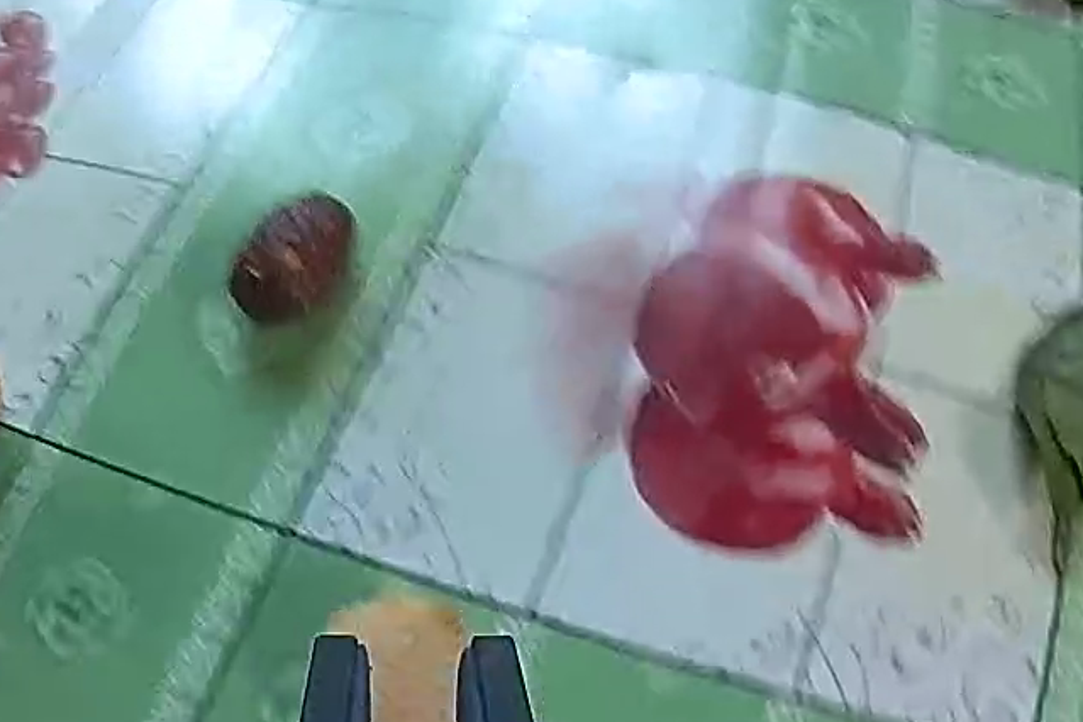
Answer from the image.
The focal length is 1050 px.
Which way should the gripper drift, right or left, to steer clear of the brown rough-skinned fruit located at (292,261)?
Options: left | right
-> right
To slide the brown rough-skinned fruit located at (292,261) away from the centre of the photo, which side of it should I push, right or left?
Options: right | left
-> right
